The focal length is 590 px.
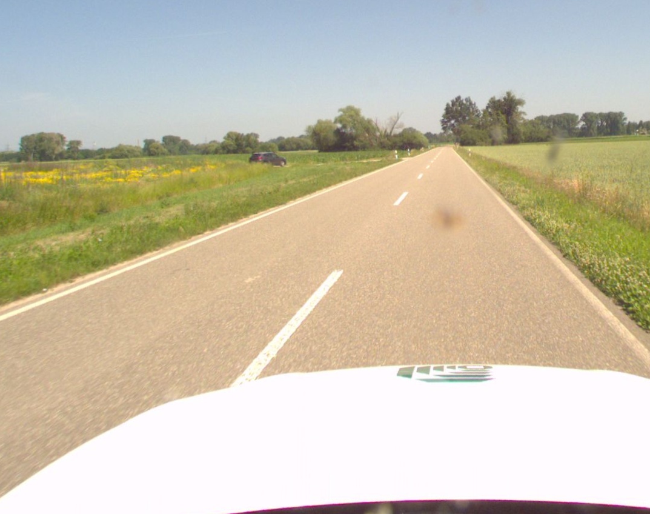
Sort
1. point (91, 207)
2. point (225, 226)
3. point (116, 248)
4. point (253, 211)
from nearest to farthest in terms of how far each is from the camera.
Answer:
point (116, 248)
point (225, 226)
point (253, 211)
point (91, 207)

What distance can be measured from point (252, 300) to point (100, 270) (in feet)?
10.0

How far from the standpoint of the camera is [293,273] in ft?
24.8

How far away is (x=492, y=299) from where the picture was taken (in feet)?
19.0

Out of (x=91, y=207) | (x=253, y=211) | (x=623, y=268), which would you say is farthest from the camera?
(x=91, y=207)

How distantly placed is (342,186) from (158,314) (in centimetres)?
1672

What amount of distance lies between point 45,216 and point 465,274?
1515cm

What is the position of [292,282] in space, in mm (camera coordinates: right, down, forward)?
(-311, 255, 7002)

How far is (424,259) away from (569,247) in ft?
6.68

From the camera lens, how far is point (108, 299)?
680cm

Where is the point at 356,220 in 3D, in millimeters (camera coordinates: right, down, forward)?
(693, -735, 12248)

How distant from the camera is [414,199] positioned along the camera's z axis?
53.4 feet

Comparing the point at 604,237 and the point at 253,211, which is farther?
the point at 253,211

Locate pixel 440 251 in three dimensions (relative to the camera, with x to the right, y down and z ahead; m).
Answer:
(1.68, -0.05, 8.41)

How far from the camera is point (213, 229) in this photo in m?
11.9

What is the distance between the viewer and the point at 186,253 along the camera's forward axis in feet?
30.8

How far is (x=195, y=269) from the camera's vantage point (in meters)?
8.17

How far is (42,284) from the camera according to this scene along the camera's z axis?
7.60 metres

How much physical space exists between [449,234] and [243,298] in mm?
4564

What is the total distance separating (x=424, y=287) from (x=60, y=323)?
11.2ft

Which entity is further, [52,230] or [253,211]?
[52,230]

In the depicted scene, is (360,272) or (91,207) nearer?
(360,272)

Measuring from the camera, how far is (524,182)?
768 inches
